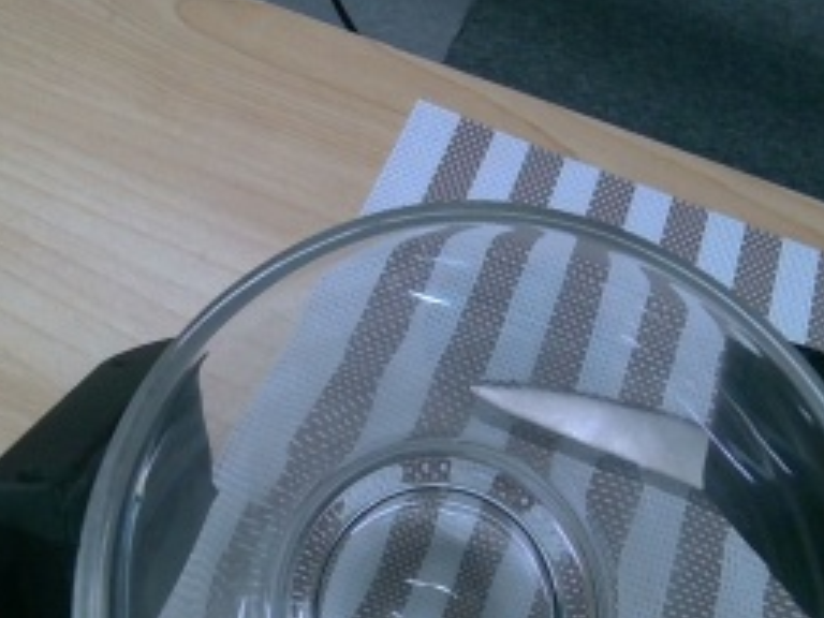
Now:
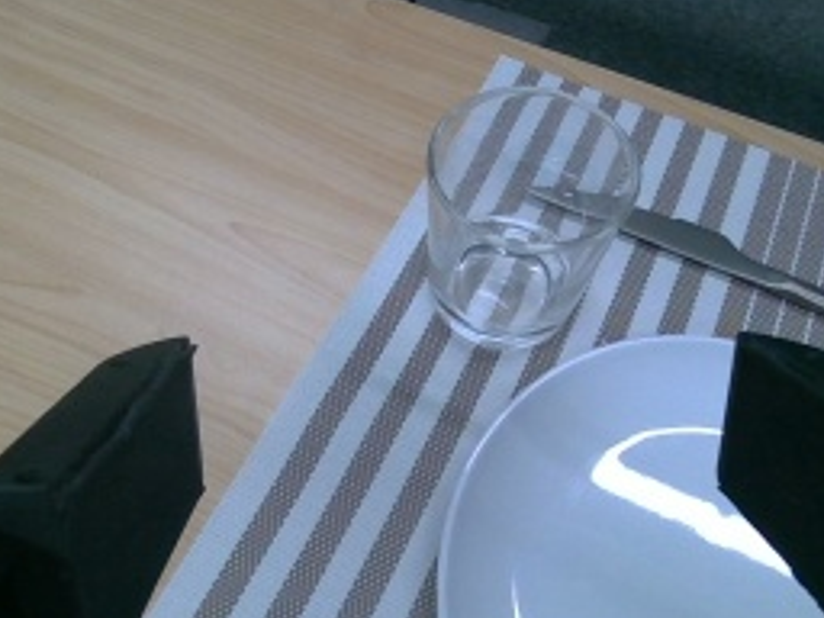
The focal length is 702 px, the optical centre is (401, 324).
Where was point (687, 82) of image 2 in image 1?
[636, 49]
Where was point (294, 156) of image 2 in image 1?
[15, 332]
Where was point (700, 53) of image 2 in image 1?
[649, 15]
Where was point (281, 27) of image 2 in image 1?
[14, 49]
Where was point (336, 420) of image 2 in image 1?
out of view
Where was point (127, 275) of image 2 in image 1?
out of view
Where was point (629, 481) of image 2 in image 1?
out of view
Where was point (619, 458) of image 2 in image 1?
out of view
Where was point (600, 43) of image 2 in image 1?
[538, 4]
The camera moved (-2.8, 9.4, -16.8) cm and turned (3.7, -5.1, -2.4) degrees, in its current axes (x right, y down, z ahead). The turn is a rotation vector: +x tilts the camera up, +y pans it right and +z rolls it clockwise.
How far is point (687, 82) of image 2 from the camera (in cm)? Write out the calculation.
Match in image 1: (636, 49)
Lens distortion: small
Without the rotation = (636, 49) rotated by (-3.7, 5.1, 2.4) degrees = (712, 103)
Parallax in x = 712 − 687 = 25 px
Pixels from centre = 712 − 401 = 311 px
Depth = (focal length × move right − pixels from centre × move ahead) ÷ parallax = (702 × (-2.8) − 311 × (-16.8)) ÷ 25 = (-1965.6 − (-5224.8)) ÷ 25 = 3259.2 ÷ 25 = 130.4 cm
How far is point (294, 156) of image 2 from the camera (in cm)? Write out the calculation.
Match in image 1: (15, 332)
Lens distortion: small
Without the rotation = (15, 332) rotated by (-3.7, 5.1, 2.4) degrees = (91, 362)
Parallax in y = 362 − 156 = 206 px
Pixels from centre = 362 − 324 = 38 px
Depth = (focal length × move down − pixels from centre × move ahead) ÷ parallax = (702 × 9.4 − 38 × (-16.8)) ÷ 206 = (6598.8 − (-638.4)) ÷ 206 = 7237.2 ÷ 206 = 35.1 cm
